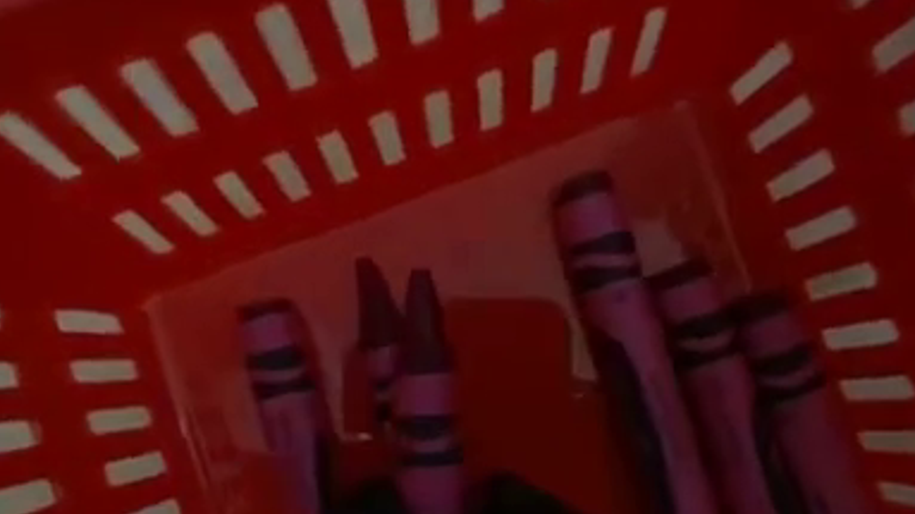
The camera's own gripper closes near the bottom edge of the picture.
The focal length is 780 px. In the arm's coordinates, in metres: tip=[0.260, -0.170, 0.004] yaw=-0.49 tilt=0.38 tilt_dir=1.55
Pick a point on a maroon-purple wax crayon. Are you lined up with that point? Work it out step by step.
Maroon-purple wax crayon: at (433, 424)
Where the gripper would land: (449, 508)
Error right in the picture ≈ 0.000 m
Error up in the picture ≈ 0.013 m
Picture right, in the arm's axes = (cos(yaw), sin(yaw)) = (cos(-0.49), sin(-0.49)) = (0.882, -0.471)
Picture up, in the arm's axes = (-sin(yaw), cos(yaw)) = (0.471, 0.882)
Move = error right * picture right + error up * picture up = 0.000 * (0.882, -0.471) + 0.013 * (0.471, 0.882) = (0.006, 0.011) m
New position = tip + move = (0.260, -0.170) + (0.006, 0.011) = (0.266, -0.159) m
Distance to move = sqrt(0.006^2 + 0.011^2) = 0.013 m
Lined up (within 0.02 m)? 0.013 < 0.02, so yes
